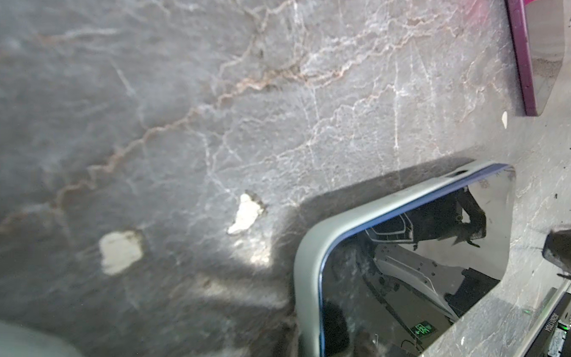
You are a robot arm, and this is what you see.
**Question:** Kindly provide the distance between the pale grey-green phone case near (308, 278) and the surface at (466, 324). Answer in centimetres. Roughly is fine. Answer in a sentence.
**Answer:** It's about 17 centimetres.

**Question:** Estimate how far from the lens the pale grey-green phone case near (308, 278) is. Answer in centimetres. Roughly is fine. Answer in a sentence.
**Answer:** It's about 9 centimetres away.

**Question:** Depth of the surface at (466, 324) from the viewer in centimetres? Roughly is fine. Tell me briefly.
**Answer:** 18 centimetres from the camera.

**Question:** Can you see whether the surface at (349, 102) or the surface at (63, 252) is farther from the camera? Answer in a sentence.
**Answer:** The more distant is the surface at (349, 102).

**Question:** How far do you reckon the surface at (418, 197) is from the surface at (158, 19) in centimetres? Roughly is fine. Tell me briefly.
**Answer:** Around 10 centimetres, point to point.

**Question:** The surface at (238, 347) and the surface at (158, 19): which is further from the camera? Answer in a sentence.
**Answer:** The farther one is the surface at (238, 347).

